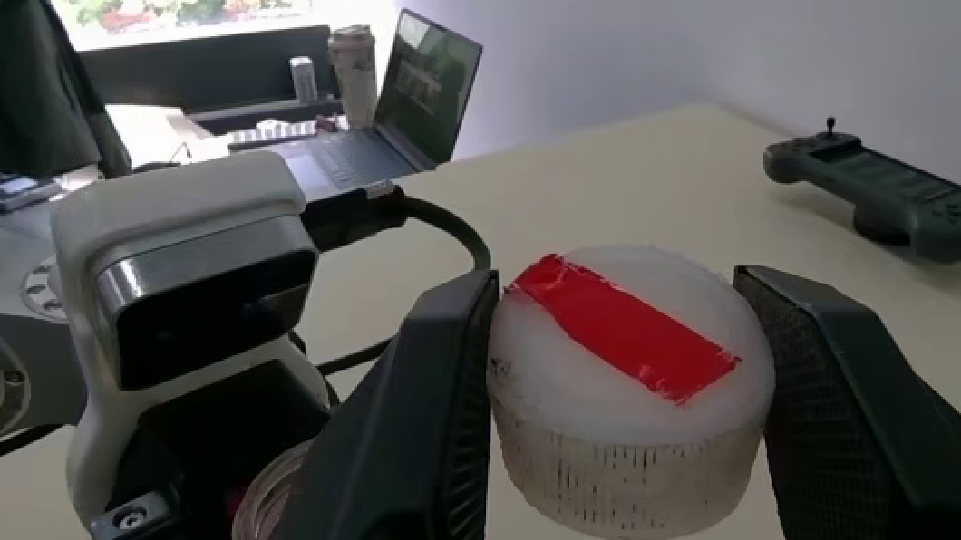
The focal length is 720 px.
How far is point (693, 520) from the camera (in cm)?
8.6
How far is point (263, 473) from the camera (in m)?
0.152
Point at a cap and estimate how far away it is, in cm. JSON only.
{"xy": [631, 390], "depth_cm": 8.2}
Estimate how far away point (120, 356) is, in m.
0.143
